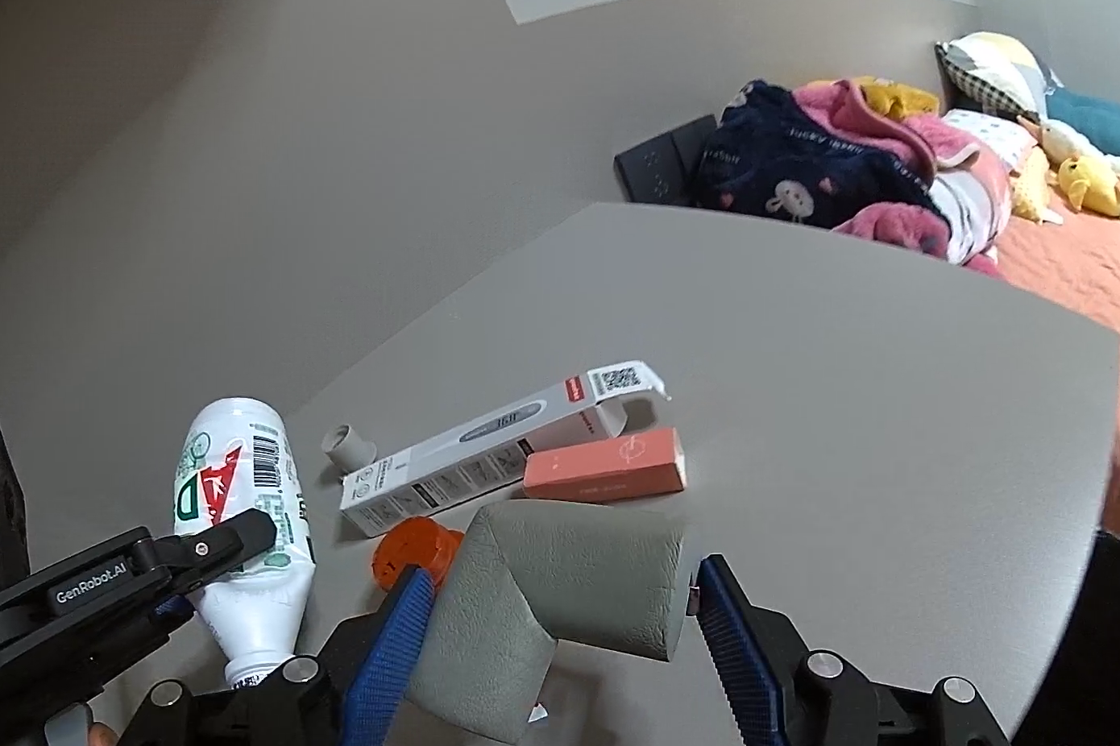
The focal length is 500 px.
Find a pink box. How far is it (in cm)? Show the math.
Pixel: (603, 475)
Edges: (522, 482), (683, 458)
Apparent size = √((683 − 522)² + (482 − 458)²) = 163 px
Physical size ≈ 6.7 cm
Distance = focal length × physical size ÷ apparent size = 500 × 6.7 ÷ 163 = 20.6 cm
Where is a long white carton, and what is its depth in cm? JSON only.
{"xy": [499, 451], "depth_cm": 22.3}
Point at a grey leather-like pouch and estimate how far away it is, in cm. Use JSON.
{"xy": [563, 596], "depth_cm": 10.4}
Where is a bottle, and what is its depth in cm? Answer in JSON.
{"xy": [245, 499], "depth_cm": 16.8}
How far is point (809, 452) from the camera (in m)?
0.183
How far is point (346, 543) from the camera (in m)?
0.256
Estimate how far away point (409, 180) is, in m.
0.379
